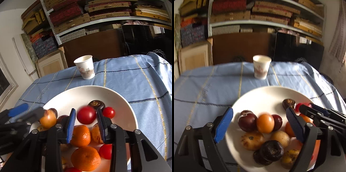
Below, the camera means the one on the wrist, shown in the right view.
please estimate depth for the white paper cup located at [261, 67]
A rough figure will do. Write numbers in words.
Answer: Twelve inches.
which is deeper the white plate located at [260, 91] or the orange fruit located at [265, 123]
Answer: The white plate.
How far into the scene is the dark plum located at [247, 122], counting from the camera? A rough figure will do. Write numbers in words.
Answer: Five inches.
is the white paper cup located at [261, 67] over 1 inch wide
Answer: Yes.
